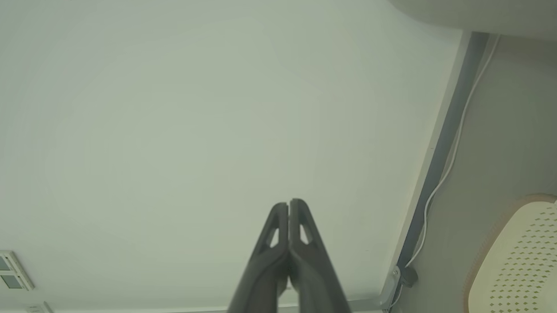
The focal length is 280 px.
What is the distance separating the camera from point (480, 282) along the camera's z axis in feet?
1.536

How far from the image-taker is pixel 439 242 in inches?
31.96

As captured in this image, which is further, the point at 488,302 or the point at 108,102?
the point at 108,102

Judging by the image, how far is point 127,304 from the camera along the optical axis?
38.03 inches

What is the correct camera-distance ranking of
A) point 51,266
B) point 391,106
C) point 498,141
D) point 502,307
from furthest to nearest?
1. point 51,266
2. point 391,106
3. point 498,141
4. point 502,307

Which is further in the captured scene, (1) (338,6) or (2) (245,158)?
(2) (245,158)

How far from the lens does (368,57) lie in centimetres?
67.9

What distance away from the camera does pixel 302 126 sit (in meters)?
0.736

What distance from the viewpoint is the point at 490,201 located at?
2.062 feet

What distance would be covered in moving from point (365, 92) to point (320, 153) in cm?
19.0

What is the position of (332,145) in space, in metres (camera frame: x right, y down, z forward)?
(0.142, -0.032, 0.764)

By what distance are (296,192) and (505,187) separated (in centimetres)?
50.1

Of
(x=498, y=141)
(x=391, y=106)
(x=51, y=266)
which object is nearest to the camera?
(x=498, y=141)

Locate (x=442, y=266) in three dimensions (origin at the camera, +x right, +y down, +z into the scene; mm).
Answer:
(480, 324, 790)

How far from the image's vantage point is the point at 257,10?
620mm

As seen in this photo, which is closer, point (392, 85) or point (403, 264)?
point (392, 85)

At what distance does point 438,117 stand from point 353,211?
13.95 inches

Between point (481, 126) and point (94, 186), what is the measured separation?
39.62 inches

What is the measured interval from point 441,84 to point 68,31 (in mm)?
860

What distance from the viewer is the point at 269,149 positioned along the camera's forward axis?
756 mm

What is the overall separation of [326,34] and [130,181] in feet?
2.041

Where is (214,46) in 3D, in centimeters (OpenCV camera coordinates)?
(-14.2, -24.1, 64.3)

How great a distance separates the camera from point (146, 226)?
83.3cm
